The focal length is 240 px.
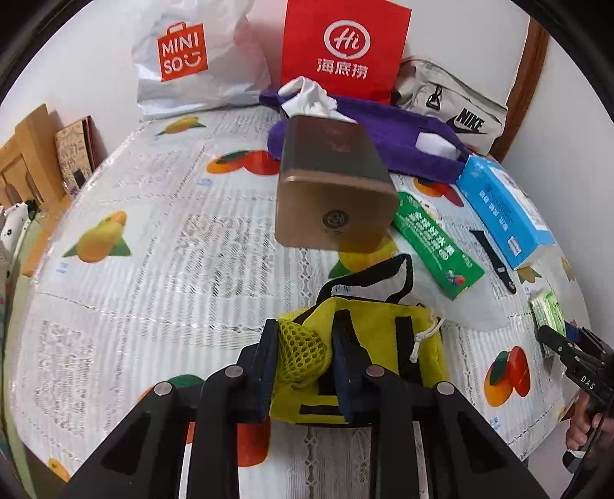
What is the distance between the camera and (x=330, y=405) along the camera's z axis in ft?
0.319

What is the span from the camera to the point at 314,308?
122mm

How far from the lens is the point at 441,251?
0.609 ft

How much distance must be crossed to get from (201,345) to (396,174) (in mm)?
277

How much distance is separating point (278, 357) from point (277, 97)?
34.6 centimetres

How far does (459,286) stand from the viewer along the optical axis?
16.7cm

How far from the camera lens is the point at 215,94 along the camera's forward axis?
297 millimetres

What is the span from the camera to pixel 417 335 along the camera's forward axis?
0.111 meters

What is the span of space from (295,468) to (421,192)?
298mm

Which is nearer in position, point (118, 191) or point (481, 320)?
point (481, 320)

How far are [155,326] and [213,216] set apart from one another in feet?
0.337

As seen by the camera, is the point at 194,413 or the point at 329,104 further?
the point at 329,104

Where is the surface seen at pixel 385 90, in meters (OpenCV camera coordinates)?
(0.167, -0.355, 0.355)

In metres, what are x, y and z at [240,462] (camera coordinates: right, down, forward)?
(-0.034, 0.107, 0.092)

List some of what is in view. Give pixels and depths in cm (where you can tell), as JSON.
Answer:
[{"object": "yellow pouch", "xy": [368, 345]}, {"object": "green packet", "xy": [433, 246], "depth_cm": 18.9}, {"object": "bronze tissue box", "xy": [334, 184], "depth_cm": 13.4}, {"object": "purple towel", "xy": [391, 134], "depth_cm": 34.1}, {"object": "fruit-print tablecloth", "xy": [154, 269], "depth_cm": 15.1}]

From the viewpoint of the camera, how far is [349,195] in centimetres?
14.0

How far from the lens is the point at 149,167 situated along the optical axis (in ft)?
0.732

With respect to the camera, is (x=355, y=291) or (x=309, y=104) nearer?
(x=355, y=291)
